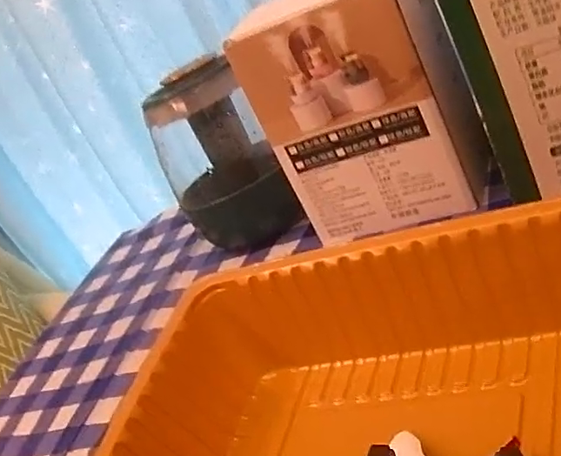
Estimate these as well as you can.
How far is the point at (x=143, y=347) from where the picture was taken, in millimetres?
536 millimetres
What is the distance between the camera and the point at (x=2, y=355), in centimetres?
120.9 centimetres
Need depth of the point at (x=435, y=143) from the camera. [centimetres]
44.3 centimetres
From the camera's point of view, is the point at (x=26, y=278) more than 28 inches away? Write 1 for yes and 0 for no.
1
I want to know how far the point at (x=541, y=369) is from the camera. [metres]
0.295 metres
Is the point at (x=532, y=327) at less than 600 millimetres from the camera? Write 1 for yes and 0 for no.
1
